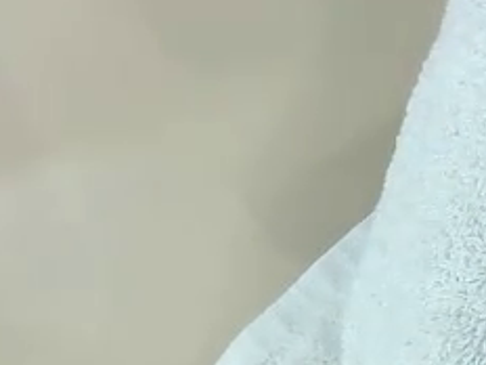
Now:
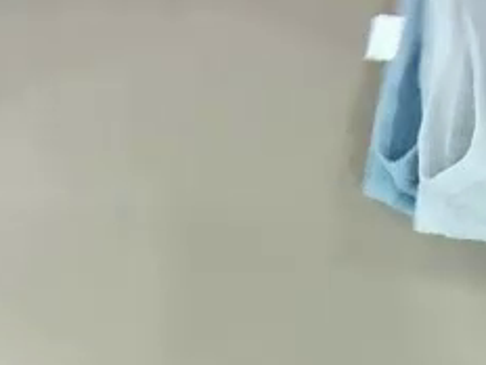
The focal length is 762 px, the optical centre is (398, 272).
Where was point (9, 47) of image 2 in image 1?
out of view
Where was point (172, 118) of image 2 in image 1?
[171, 252]
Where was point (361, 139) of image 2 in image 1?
hidden
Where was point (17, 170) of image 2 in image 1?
[5, 269]
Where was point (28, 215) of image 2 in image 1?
[15, 326]
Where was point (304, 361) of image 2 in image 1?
out of view
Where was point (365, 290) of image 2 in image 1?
out of view
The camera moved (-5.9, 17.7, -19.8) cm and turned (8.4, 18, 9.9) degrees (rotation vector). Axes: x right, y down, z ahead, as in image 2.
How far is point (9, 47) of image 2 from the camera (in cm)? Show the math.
Match in image 1: out of view, so can't triangulate
Depth by eye ≈ 50.8 cm
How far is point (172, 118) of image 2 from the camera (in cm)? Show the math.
Match in image 1: (171, 252)
Lens distortion: too large to triangulate
Depth by eye ≈ 51.1 cm
